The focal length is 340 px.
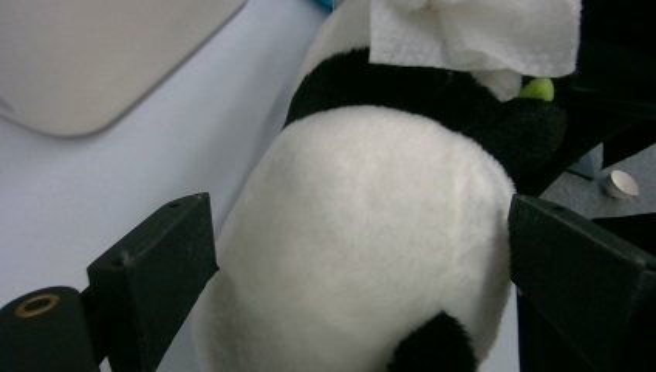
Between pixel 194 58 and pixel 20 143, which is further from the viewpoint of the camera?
pixel 194 58

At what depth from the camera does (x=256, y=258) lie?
0.123 meters

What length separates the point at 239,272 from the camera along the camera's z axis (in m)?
0.125

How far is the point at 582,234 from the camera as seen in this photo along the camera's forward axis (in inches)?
2.69

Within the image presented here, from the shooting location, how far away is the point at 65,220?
0.641ft

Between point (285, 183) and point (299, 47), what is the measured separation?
0.775 feet

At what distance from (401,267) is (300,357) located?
0.154ft

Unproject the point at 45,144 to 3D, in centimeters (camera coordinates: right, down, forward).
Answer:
(-18.3, -2.6, 21.6)

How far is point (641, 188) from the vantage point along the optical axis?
4.534 feet

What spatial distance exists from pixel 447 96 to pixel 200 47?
0.233m

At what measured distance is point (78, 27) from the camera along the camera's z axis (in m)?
0.172

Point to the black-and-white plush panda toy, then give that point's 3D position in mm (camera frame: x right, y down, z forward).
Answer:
[364,233], at (13, 16, 112)

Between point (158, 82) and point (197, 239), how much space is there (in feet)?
0.726

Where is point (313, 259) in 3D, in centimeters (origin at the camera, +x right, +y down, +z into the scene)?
(-0.4, 2.5, 11.4)

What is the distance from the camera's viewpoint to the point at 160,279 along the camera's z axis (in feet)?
0.227

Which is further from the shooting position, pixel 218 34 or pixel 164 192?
pixel 218 34

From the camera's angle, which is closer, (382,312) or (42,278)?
(382,312)

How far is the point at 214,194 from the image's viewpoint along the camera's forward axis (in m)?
0.224
